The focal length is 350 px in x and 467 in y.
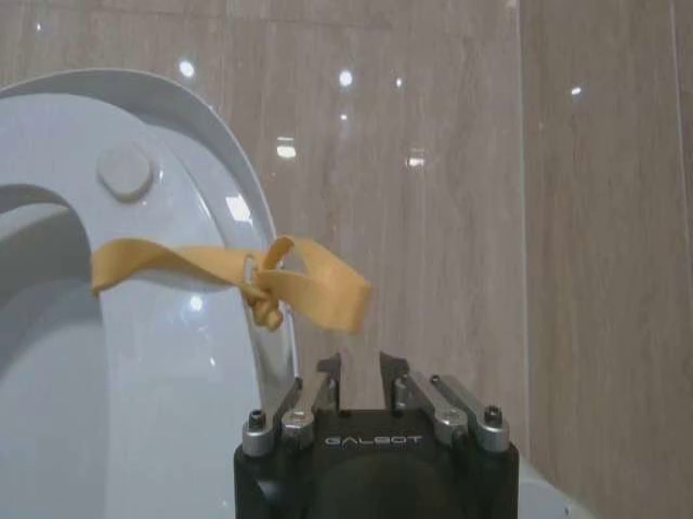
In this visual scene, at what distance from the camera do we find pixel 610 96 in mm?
398

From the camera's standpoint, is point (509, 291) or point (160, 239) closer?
point (160, 239)

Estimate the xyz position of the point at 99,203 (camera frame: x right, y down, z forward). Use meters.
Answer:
(-0.156, -0.027, 0.212)

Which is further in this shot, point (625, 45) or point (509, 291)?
point (509, 291)

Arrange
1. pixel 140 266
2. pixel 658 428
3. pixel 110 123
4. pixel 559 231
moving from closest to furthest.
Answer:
pixel 140 266 < pixel 110 123 < pixel 658 428 < pixel 559 231

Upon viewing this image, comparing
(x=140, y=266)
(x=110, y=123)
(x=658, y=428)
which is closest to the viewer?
(x=140, y=266)

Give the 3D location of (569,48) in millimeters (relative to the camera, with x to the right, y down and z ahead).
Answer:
(300, -221, 475)

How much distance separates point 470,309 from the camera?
0.491m

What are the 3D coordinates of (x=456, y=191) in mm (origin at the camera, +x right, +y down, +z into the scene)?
(157, -80, 520)

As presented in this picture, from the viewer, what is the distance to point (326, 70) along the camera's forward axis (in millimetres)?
559

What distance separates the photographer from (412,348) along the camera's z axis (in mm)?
486

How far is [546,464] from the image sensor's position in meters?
0.453

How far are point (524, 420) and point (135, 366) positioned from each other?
1.543 ft

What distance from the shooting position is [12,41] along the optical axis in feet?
1.784

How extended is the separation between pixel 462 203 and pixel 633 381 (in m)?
0.259

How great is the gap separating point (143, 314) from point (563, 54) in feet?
1.857

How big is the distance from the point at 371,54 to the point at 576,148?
0.318m

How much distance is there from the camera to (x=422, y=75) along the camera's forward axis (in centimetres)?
55.4

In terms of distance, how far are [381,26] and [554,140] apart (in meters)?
0.301

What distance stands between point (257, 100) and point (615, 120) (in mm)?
482

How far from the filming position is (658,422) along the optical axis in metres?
0.333

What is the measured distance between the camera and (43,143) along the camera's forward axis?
223 millimetres
